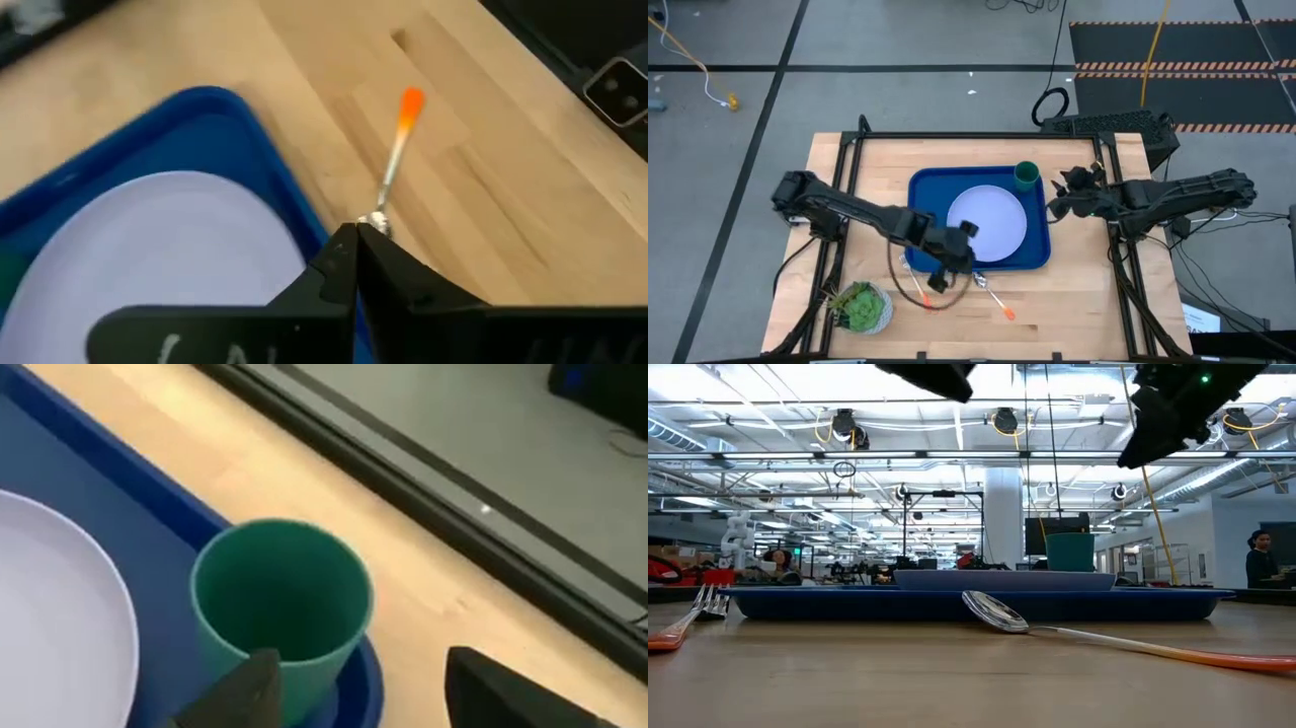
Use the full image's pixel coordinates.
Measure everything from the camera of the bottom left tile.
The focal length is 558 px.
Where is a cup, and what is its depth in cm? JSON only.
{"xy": [281, 611], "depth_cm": 29.5}
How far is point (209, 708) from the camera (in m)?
0.08
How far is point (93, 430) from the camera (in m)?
0.40
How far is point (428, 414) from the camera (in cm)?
202.5
